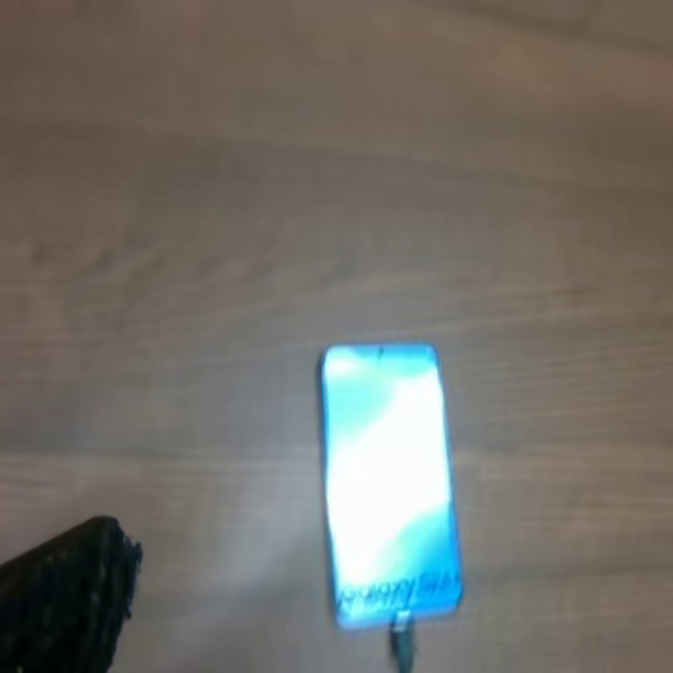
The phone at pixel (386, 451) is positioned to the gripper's left.
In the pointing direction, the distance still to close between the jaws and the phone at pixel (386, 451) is 0.23 m.
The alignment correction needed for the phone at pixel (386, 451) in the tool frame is 0.02 m to the left and 0.15 m down.
